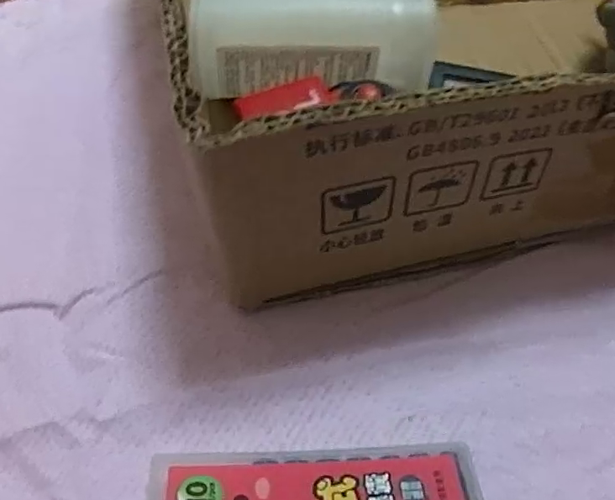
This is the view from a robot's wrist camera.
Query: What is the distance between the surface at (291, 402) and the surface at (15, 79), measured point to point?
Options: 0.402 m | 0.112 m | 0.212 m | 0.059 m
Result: 0.212 m
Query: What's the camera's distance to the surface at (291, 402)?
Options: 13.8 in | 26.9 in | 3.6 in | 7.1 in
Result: 7.1 in
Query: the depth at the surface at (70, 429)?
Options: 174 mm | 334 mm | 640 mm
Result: 174 mm
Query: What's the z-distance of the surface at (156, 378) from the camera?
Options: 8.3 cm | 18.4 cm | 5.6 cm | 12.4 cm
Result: 18.4 cm
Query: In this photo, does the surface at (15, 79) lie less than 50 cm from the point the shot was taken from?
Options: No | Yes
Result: Yes
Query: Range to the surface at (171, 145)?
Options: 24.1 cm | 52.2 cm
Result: 24.1 cm
